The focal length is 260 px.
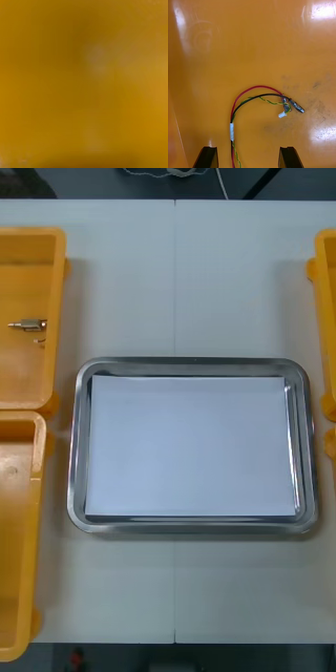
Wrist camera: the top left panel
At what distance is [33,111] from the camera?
0.10 meters

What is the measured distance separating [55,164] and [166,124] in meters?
0.06

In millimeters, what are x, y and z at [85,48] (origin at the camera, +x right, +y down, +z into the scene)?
(1, -13, 97)

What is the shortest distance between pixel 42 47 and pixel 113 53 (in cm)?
2.8

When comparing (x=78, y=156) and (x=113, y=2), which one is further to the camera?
(x=78, y=156)

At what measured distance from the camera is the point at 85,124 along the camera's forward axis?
0.360 feet

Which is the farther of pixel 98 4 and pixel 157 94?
pixel 157 94

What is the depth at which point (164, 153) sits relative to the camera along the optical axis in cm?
13.2

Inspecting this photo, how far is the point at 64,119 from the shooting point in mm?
105

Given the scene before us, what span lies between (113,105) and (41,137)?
0.110ft

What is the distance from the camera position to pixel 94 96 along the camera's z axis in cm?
10.6

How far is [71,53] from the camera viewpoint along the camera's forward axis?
96 millimetres

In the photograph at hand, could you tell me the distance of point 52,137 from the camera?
0.348ft

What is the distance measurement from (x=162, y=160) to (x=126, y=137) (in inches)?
1.14

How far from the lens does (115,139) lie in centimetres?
11.8

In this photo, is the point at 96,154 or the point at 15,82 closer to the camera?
the point at 15,82

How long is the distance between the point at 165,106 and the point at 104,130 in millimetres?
31

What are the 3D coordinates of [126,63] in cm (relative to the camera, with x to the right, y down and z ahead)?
(1.7, -0.8, 10.5)

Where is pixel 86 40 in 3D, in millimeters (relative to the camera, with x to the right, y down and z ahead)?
(1, -16, 96)

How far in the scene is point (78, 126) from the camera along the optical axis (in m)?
0.11

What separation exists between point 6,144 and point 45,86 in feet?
0.10
